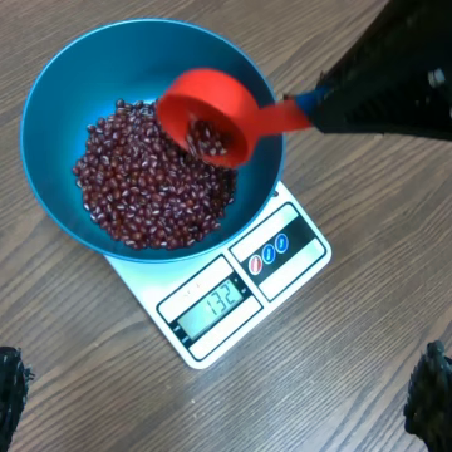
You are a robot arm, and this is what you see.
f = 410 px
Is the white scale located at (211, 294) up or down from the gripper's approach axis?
To aim directly at the white scale located at (211, 294), the end effector must shift, in its own frame, down.
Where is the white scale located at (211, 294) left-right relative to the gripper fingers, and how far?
Roughly 0.011m to the left for the white scale located at (211, 294).
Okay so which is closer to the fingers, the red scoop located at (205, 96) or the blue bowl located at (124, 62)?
Pretty sure it's the red scoop.
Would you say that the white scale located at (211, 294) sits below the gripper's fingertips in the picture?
No.
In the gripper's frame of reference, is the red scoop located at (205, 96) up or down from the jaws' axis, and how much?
The up/down move of the end effector in its own frame that lines it up with the red scoop located at (205, 96) is 0.038m up.
